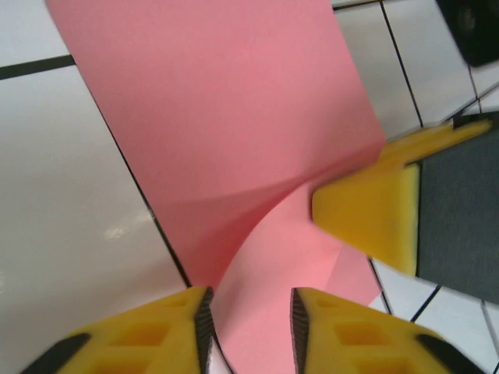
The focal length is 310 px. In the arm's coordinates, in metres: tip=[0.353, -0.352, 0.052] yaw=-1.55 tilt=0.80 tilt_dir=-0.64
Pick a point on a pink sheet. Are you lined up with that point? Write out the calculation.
Pink sheet: pixel (232, 101)
Going straight down, the gripper lands at: (200, 282)
Gap right in the picture ≈ 0.014 m
Gap up in the picture ≈ 0.081 m
Picture right, in the arm's axes = (cos(yaw), sin(yaw)) = (cos(-1.55), sin(-1.55)) = (0.021, -1.000)
Picture up, in the arm's axes = (-sin(yaw), cos(yaw)) = (1.000, 0.021)
Move = gap right × picture right + gap up × picture up = 0.014 × (0.021, -1.000) + 0.081 × (1.000, 0.021) = (0.081, -0.012) m
Goal = tip + move = (0.353, -0.352) + (0.081, -0.012) = (0.434, -0.364) m
Length of the move = √(0.081² + (-0.012)²) = 0.082 m
Lined up (within 0.02 m)? 0.082 ≥ 0.02, so no
